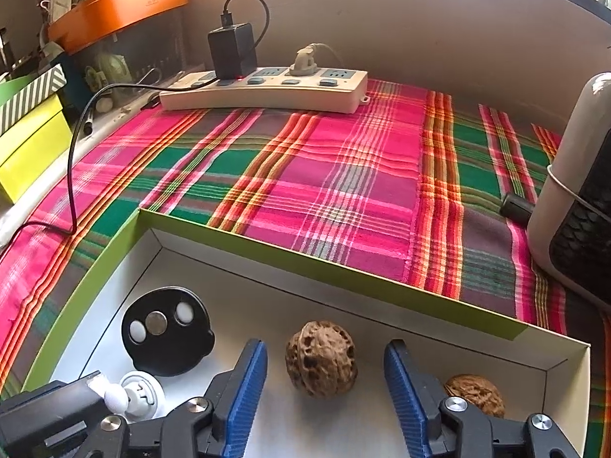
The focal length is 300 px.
Input: Does `assert z(the brown walnut) <= z(the charger)` pass, with z the distance along the camera's optical axis?
(a) no
(b) yes
Output: b
Input: Under the rule 'ignore the charger unless it is the farther of it and the brown walnut from the lens', is the charger ignored?
(a) no
(b) yes
Output: a
